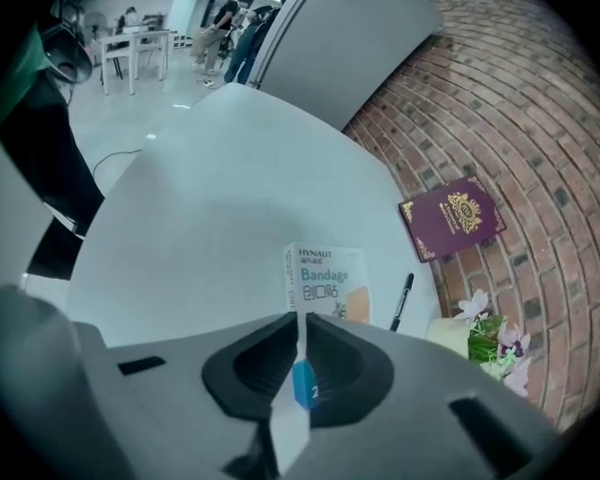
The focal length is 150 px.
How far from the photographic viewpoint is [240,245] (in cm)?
13.6

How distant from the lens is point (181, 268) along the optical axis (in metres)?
0.10

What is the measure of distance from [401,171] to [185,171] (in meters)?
0.63

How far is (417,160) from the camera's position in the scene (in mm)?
414

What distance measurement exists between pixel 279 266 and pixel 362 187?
26.6cm

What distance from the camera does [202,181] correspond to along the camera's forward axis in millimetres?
143

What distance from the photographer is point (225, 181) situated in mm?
157

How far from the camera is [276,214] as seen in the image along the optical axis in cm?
17.0

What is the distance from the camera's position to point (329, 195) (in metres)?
0.23

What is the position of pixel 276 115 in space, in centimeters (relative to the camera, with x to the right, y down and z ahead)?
(-5.4, -28.4, 28.7)

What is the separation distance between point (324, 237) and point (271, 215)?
0.229 feet

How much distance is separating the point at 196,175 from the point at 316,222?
0.502 ft

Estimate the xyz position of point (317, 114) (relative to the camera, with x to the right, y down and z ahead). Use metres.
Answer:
(0.086, -0.654, 0.653)

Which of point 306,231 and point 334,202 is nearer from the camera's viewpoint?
point 306,231

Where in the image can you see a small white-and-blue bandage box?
[327, 283]

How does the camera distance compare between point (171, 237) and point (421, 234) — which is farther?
point (421, 234)

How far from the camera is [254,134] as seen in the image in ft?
0.72

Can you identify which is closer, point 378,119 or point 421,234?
point 421,234
